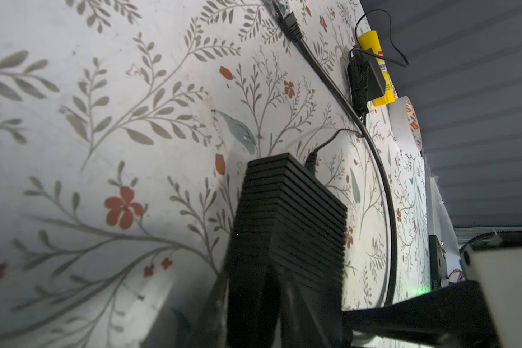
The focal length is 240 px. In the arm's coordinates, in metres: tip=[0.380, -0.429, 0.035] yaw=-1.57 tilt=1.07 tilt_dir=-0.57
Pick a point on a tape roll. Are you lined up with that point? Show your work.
Tape roll: at (401, 112)
Where the gripper would land if lowered vertically: (252, 287)
Gap right in the picture ~ 0.338 m
Gap up in the picture ~ 0.199 m
Picture right, in the arm's axes = (cos(yaw), sin(yaw)) = (cos(-1.57), sin(-1.57)) = (0.001, -1.000)
Picture up, in the arm's axes = (-sin(yaw), cos(yaw)) = (1.000, 0.001)
Move = gap right * picture right + gap up * picture up = 0.338 * (0.001, -1.000) + 0.199 * (1.000, 0.001) = (0.199, -0.338) m
Goal = tip + move = (0.380, -0.429) + (0.199, -0.338) = (0.579, -0.767) m
Length of the move = sqrt(0.199**2 + (-0.338)**2) = 0.392 m
Lined up (within 0.02 m)? 0.392 >= 0.02, so no
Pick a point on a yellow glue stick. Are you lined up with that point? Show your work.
Yellow glue stick: at (368, 40)
Where the gripper would land if lowered vertically: (252, 287)
Gap right in the picture ~ 0.210 m
Gap up in the picture ~ 0.249 m
Picture right, in the arm's axes = (cos(yaw), sin(yaw)) = (cos(-1.57), sin(-1.57)) = (0.001, -1.000)
Picture up, in the arm's axes = (-sin(yaw), cos(yaw)) = (1.000, 0.001)
Move = gap right * picture right + gap up * picture up = 0.210 * (0.001, -1.000) + 0.249 * (1.000, 0.001) = (0.249, -0.210) m
Goal = tip + move = (0.380, -0.429) + (0.249, -0.210) = (0.629, -0.639) m
Length of the move = sqrt(0.249**2 + (-0.210)**2) = 0.326 m
Lined up (within 0.02 m)? 0.326 >= 0.02, so no
